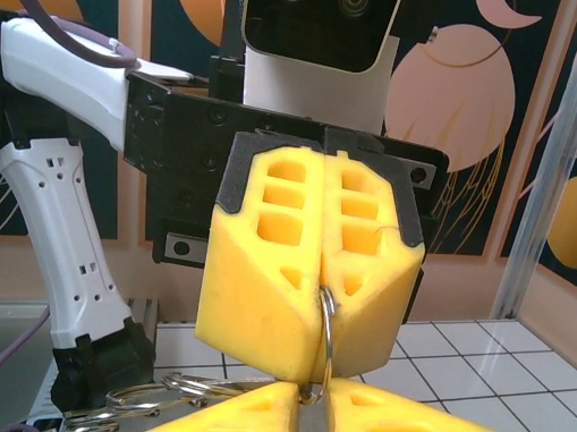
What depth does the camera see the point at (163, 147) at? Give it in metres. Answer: I'd say 0.147m.
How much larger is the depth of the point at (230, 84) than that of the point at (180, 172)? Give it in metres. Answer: 0.091m farther.
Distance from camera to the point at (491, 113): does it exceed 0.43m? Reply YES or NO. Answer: YES
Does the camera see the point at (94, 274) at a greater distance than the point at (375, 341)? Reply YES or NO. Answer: YES
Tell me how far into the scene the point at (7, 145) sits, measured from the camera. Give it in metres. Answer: It's 0.401m away.
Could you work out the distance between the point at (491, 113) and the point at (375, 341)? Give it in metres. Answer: My estimate is 0.816m.
